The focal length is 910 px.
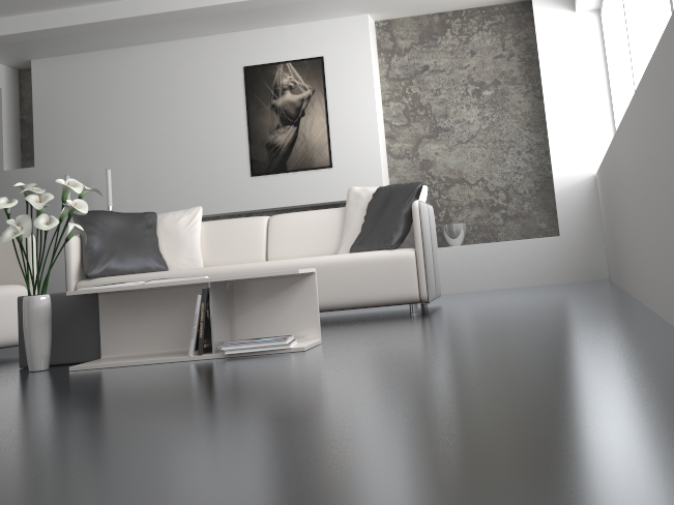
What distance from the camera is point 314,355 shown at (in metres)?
3.44

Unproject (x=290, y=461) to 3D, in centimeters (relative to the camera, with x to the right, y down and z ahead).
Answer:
(-7, 34, 160)

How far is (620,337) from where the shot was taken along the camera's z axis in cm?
295

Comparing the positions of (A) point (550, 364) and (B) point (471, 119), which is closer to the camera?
(A) point (550, 364)

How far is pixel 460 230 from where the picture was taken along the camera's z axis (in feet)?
25.5

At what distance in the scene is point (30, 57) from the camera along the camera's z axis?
8575mm

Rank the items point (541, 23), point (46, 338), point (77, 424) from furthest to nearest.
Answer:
point (541, 23) → point (46, 338) → point (77, 424)

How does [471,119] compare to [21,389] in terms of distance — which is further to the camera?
[471,119]

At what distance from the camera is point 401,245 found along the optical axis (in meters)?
5.86

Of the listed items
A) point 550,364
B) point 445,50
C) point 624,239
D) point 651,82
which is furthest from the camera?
point 445,50

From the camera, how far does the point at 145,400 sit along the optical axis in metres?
2.63

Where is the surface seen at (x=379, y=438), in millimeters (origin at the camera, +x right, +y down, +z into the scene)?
(79, 331, 1712)

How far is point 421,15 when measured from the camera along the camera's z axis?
8059mm

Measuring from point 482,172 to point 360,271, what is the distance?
284 cm

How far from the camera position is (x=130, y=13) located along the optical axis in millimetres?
6995

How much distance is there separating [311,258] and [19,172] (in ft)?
14.0

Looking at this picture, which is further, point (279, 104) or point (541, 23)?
point (279, 104)

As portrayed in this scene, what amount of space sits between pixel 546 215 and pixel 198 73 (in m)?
3.37

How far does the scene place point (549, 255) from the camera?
7.54m

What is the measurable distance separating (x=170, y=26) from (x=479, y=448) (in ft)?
22.7

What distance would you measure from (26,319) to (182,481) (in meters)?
2.68

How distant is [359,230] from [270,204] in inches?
89.9

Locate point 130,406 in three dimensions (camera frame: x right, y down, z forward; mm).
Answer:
(-541, 398, 2550)
